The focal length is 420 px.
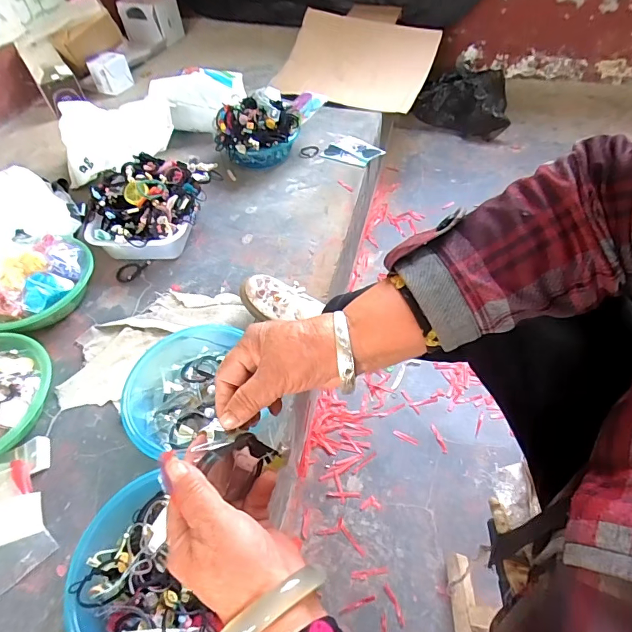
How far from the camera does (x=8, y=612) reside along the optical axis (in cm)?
51.8

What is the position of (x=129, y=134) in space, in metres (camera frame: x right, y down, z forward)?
(-0.504, -0.492, 1.125)

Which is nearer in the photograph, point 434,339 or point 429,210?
point 434,339

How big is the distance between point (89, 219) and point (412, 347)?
2.882ft

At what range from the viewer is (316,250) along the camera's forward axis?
912 mm

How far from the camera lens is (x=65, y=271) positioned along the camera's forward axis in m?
0.787

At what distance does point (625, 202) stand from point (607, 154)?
3.9 centimetres

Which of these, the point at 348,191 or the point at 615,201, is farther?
the point at 348,191

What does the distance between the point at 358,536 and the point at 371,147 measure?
0.959 m

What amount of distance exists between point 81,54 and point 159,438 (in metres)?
1.491

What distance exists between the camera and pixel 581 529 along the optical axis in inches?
8.44

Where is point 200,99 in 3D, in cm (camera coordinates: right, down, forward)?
(-33.3, -62.3, 119.9)

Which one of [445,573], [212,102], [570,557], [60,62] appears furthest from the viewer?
[60,62]

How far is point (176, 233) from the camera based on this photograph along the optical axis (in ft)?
2.830

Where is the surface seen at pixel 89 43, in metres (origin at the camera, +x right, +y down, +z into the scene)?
(-0.791, -0.950, 1.449)

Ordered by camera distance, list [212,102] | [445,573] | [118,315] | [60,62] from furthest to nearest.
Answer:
[60,62] > [212,102] > [118,315] > [445,573]

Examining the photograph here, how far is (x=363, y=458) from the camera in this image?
2.641 ft

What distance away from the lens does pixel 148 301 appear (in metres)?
0.835

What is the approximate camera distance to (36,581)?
0.536 metres

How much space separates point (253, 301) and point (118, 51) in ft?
4.649

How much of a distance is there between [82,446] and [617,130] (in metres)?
1.940

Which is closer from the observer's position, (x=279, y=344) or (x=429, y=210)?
(x=279, y=344)

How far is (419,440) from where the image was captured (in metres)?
0.826
